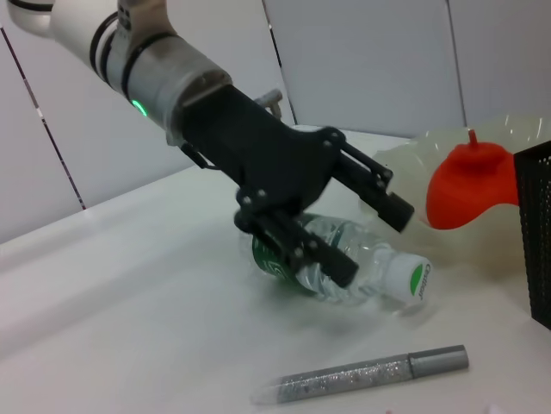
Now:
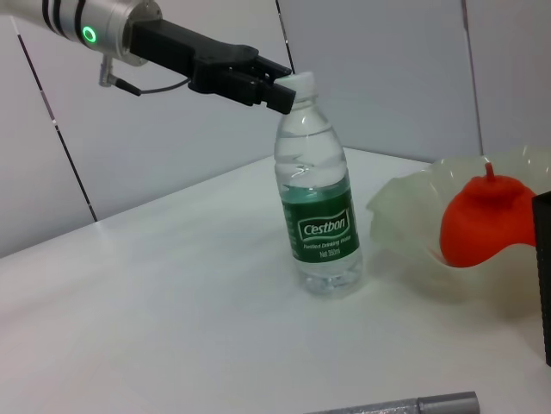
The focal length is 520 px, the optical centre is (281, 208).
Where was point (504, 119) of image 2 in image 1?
[486, 89]
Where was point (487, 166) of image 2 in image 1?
[470, 133]
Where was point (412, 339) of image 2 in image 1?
[402, 302]
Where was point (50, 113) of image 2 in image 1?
[34, 101]
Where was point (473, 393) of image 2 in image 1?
[462, 346]
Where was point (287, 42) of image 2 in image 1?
[270, 28]
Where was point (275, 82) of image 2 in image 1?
moved
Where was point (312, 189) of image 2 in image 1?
hidden
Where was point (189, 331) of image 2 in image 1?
[184, 307]
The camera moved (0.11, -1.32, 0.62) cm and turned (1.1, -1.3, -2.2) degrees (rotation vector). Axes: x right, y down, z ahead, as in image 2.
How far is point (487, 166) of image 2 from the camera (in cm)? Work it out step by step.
Match in image 1: (470, 133)
Lens distortion: small
Corrected for the turn = (470, 133) rotated by (-1.1, 1.3, 2.2) degrees = (486, 150)
Shift in y = 150 - 166 = -16 px
Pixels from centre = 150 - 208 = -58 px
Depth = (focal length * move down - pixels from centre * move ahead) / shift = (520 * (-1.32) - (-58) * 0.62) / (-16) = (-686.4 - (-35.96)) / (-16) = -650.44 / (-16) = 40.7 cm
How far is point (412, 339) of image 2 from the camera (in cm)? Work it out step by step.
Match in image 1: (402, 302)
Lens distortion: small
Corrected for the turn = (402, 302) rotated by (-1.1, 1.3, 2.2) degrees = (411, 318)
Shift in y = 318 - 339 = -21 px
Pixels from centre = 318 - 208 = 110 px
Depth = (focal length * move down - pixels from centre * move ahead) / shift = (520 * (-1.32) - 110 * 0.62) / (-21) = (-686.4 - 68.2) / (-21) = -754.6 / (-21) = 35.9 cm
